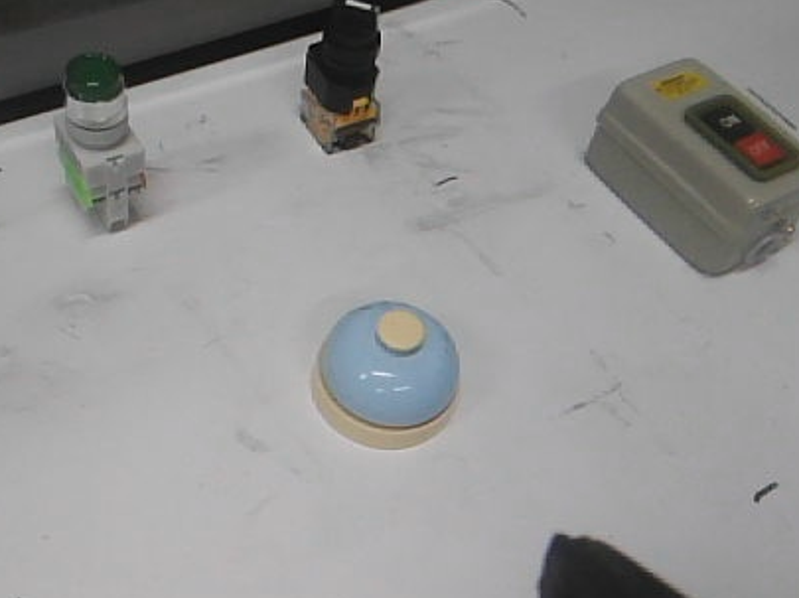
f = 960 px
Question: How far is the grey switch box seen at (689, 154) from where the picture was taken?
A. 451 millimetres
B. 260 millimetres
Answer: A.

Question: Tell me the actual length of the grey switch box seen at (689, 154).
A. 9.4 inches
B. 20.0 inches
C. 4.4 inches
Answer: C.

